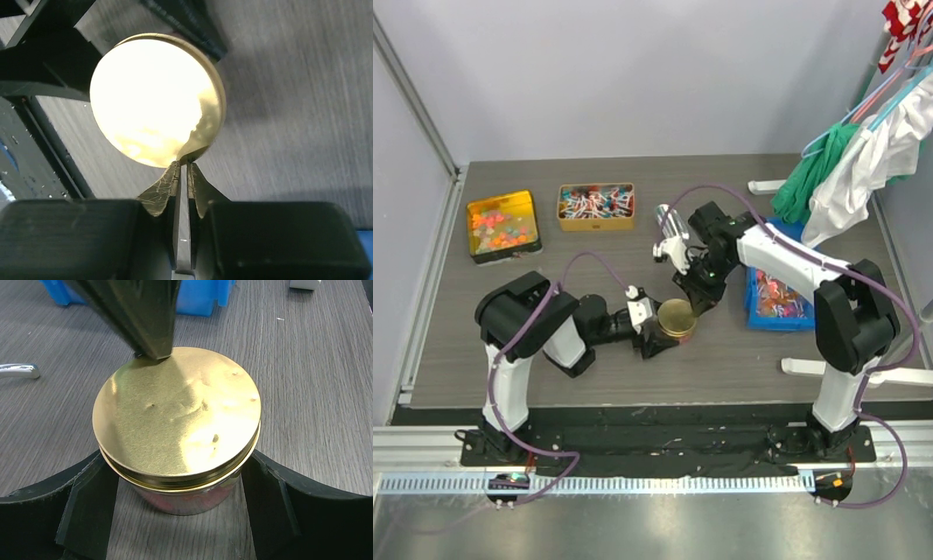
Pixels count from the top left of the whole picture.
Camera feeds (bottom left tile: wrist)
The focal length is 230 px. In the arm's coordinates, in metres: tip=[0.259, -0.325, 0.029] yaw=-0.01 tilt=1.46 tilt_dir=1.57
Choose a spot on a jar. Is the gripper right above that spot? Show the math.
Jar: at (175, 502)
Spot straight below the gripper: (181, 449)
Error right in the picture: about -0.001 m
Error up in the picture: about -0.038 m
Picture right, in the arm's axes = (cos(yaw), sin(yaw)) = (cos(-0.01), sin(-0.01)) = (1.000, -0.010)
Picture up, in the arm's axes = (-sin(yaw), cos(yaw)) = (0.010, 1.000)
Move = error right * picture right + error up * picture up = -0.001 * (1.000, -0.010) + (-0.038) * (0.010, 1.000) = (-0.001, -0.038) m
Target = tip + move = (0.259, -0.325) + (-0.001, -0.038) = (0.258, -0.363) m
Distance to move = sqrt((-0.001)^2 + (-0.038)^2) = 0.038 m
Lined up (within 0.02 m)? 0.038 >= 0.02, so no
